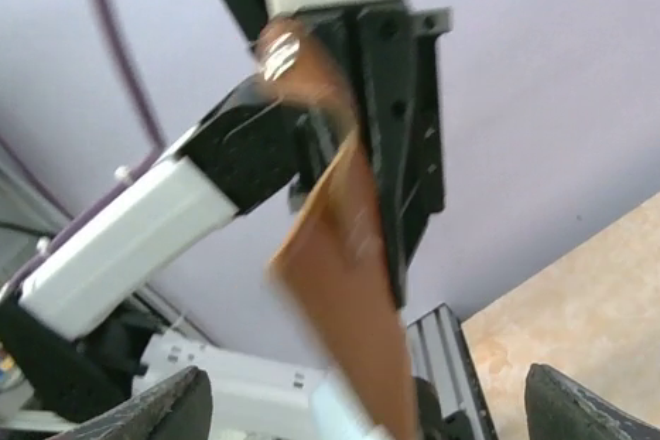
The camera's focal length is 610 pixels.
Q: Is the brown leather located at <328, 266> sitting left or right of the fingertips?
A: left
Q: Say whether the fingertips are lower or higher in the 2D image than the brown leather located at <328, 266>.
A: lower
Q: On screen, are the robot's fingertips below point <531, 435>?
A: no
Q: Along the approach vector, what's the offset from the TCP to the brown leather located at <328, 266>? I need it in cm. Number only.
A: 5.4
